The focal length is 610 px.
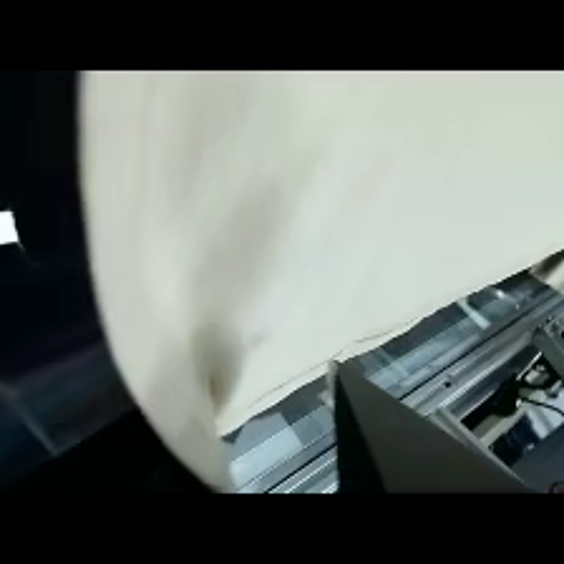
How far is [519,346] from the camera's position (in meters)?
0.528

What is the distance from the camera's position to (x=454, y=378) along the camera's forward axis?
18.34 inches

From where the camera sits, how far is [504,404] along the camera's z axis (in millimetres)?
727

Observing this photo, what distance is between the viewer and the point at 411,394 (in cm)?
44.1

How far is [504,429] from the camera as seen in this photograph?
0.763 m

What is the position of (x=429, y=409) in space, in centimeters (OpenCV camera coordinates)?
(12.0, 8.5, 43.7)

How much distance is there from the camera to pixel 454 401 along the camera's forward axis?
1.514 feet

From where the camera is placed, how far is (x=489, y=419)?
0.749 meters

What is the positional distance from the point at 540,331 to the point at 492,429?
0.261m

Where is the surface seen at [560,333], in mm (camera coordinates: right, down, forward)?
(268, 37, 544)

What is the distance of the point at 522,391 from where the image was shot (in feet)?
2.349

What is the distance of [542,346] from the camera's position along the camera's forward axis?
0.546 metres

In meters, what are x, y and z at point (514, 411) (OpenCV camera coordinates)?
(0.309, 0.147, 0.741)
